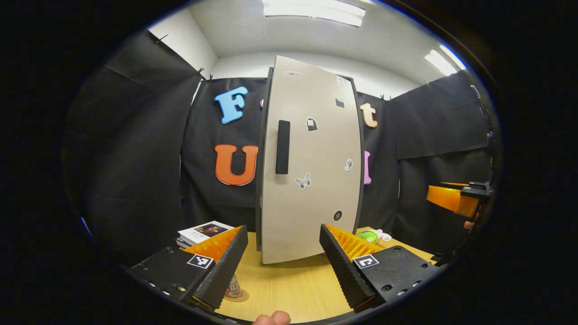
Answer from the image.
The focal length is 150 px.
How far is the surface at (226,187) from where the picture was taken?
about 827 mm
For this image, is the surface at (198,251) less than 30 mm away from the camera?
no
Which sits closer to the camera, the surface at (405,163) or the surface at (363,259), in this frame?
the surface at (363,259)
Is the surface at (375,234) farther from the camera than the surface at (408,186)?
no
